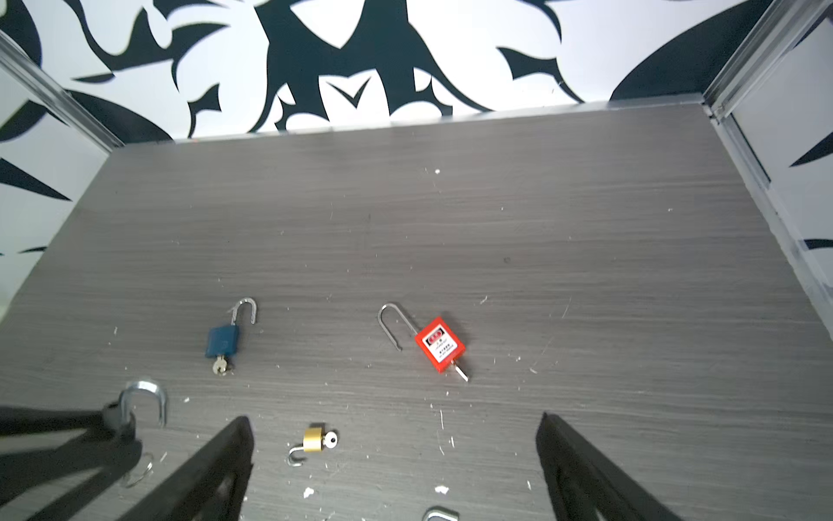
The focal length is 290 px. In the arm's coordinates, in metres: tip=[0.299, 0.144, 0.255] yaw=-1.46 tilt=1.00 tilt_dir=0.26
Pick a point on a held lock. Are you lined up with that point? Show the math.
Held lock: pixel (119, 417)
Spot straight below the gripper: (446, 436)
Error right in the picture ~ -0.198 m
Error up in the picture ~ 0.011 m
Picture right, in the arm's axes = (cos(yaw), sin(yaw)) = (cos(-1.46), sin(-1.46)) = (0.111, -0.994)
Picture up, in the arm's axes = (-sin(yaw), cos(yaw)) = (0.994, 0.111)
Move = error right * picture right + error up * picture up = -0.198 * (0.111, -0.994) + 0.011 * (0.994, 0.111) = (-0.011, 0.198) m
Target = tip + move = (0.299, 0.144) + (-0.011, 0.198) = (0.288, 0.342) m
Length of the move = sqrt((-0.011)**2 + 0.198**2) = 0.198 m
Lined up (within 0.02 m)? 0.198 >= 0.02, so no
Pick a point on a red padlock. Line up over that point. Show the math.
Red padlock: pixel (439, 345)
Spot straight below the gripper: (446, 436)
Error right in the picture ~ 0.000 m
Error up in the picture ~ 0.083 m
Picture right, in the arm's axes = (cos(yaw), sin(yaw)) = (cos(-1.46), sin(-1.46)) = (0.111, -0.994)
Picture up, in the arm's axes = (-sin(yaw), cos(yaw)) = (0.994, 0.111)
Move = error right * picture right + error up * picture up = 0.000 * (0.111, -0.994) + 0.083 * (0.994, 0.111) = (0.083, 0.009) m
Target = tip + move = (0.299, 0.144) + (0.083, 0.009) = (0.382, 0.153) m
Length of the move = sqrt(0.083**2 + 0.009**2) = 0.083 m
Lined up before the move (within 0.02 m)? 0.083 >= 0.02, so no
